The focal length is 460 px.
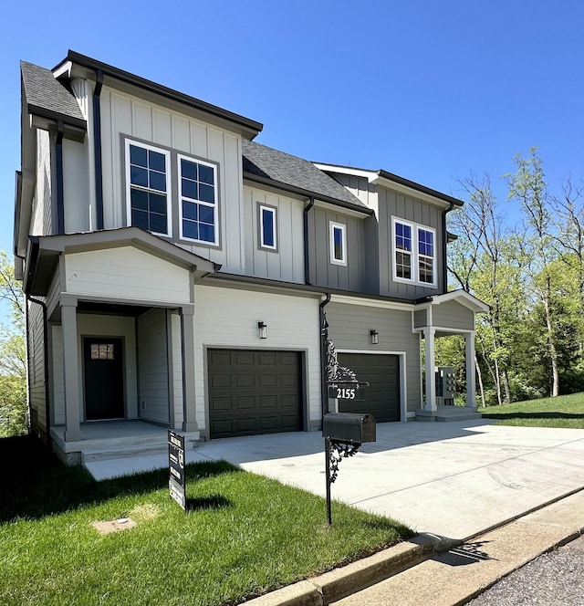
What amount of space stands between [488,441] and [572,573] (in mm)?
5928

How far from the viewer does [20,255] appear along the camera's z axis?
14781mm

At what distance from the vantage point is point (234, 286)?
9688 mm

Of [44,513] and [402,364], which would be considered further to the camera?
[402,364]

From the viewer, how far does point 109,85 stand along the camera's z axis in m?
8.52

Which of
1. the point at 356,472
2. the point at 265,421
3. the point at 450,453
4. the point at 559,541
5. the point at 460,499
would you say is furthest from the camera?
the point at 265,421

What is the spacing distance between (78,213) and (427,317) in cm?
927

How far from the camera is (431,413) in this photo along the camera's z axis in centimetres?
1286

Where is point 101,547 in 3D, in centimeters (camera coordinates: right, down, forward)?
(-151, 194, 367)

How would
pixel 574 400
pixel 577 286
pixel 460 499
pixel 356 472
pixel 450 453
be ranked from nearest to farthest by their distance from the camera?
1. pixel 460 499
2. pixel 356 472
3. pixel 450 453
4. pixel 574 400
5. pixel 577 286

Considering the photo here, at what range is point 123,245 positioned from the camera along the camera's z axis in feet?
24.9

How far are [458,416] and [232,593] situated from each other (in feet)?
37.5

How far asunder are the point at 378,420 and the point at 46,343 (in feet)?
27.3

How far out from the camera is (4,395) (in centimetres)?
2353

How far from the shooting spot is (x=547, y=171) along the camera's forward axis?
77.8 feet

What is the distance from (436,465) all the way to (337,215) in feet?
25.1

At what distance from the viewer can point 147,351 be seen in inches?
399

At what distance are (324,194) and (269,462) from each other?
7.60 meters

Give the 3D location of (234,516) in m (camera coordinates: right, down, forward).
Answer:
(-0.54, 2.03, 4.40)

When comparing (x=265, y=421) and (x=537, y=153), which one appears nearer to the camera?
(x=265, y=421)

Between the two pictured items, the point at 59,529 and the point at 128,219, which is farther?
the point at 128,219

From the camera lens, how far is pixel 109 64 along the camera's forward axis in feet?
27.6

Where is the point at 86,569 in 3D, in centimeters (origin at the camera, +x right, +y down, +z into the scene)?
(-147, 190, 329)
